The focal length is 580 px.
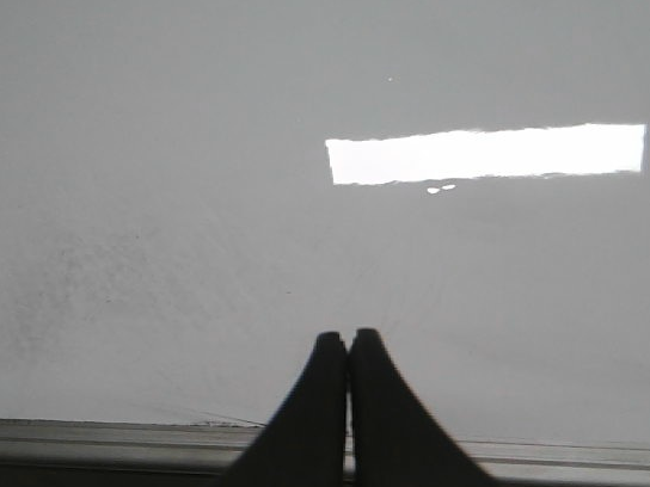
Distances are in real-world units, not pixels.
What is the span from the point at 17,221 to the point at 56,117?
0.074m

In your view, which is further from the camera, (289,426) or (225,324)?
(225,324)

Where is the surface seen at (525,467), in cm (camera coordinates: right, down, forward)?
(9.0, 10.1, 26.8)

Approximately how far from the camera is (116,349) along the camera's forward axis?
33.4 cm

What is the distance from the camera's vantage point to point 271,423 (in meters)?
0.082

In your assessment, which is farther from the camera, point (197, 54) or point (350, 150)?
point (197, 54)

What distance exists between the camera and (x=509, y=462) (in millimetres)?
270

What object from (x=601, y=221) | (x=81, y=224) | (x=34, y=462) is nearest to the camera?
(x=601, y=221)

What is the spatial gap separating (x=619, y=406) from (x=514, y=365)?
4.9cm

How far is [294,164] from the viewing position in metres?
0.350

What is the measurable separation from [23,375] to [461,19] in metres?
0.330

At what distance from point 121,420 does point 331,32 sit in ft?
0.853

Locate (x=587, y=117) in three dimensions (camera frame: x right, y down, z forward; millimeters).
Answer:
(146, -70, 319)

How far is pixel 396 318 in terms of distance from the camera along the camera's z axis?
0.306 m

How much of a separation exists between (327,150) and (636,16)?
19.5cm

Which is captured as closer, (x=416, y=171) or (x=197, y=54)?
(x=416, y=171)

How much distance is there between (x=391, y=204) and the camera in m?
0.328

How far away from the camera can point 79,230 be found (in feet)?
1.199

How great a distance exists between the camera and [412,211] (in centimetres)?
32.4

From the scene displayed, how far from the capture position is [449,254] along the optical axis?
1.021 ft

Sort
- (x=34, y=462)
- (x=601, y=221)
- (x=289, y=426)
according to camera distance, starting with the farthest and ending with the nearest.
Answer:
(x=34, y=462) → (x=601, y=221) → (x=289, y=426)

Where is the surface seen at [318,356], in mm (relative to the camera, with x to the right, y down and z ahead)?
(-1, 19, 101)

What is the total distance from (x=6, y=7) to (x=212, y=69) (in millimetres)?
175
